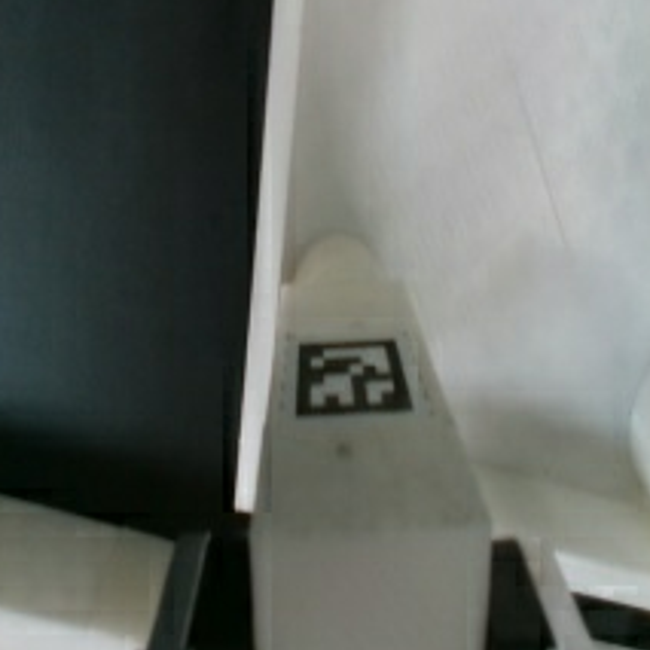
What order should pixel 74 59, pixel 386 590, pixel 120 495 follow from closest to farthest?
pixel 386 590, pixel 74 59, pixel 120 495

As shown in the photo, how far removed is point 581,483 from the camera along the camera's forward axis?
164 mm

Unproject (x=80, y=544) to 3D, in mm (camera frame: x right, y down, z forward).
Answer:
(-78, 40, 156)

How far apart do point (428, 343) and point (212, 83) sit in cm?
7.9

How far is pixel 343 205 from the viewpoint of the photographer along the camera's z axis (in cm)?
14.4

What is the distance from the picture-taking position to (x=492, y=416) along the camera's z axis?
6.23 inches

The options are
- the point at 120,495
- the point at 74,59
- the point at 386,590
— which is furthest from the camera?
the point at 120,495

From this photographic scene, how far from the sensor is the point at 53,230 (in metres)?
0.144

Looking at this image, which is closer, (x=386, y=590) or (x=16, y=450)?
(x=386, y=590)

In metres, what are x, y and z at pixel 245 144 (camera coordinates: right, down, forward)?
(-0.023, -0.030, 0.142)

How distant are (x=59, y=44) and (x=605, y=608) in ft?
0.651

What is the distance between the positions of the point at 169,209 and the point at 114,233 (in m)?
0.017

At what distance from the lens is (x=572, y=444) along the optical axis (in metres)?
0.161

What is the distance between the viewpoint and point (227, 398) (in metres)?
0.155

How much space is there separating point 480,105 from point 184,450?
0.361ft

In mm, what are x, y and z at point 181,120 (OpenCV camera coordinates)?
(-42, -33, 140)

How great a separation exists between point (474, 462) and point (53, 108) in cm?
14.3

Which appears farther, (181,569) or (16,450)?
(16,450)

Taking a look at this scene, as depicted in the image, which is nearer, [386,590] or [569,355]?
[386,590]

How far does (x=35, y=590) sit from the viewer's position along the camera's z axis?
0.147m

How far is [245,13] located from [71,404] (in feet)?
0.288

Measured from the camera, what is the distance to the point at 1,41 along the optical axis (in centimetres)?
13.4

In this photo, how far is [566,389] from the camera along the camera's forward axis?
0.517 feet
